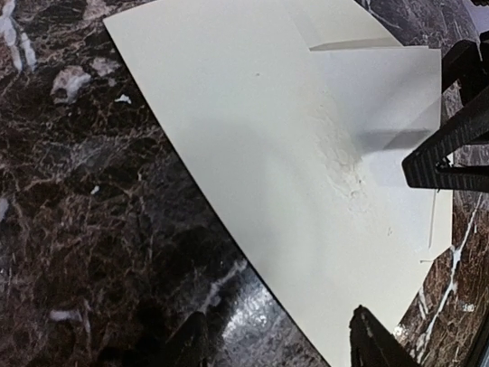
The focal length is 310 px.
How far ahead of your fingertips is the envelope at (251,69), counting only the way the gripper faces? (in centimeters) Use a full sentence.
The approach depth from the fingertips to the envelope at (251,69) is about 8.3 centimeters.

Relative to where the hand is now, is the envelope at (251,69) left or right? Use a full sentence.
From the hand's current position, the envelope at (251,69) is to the left.

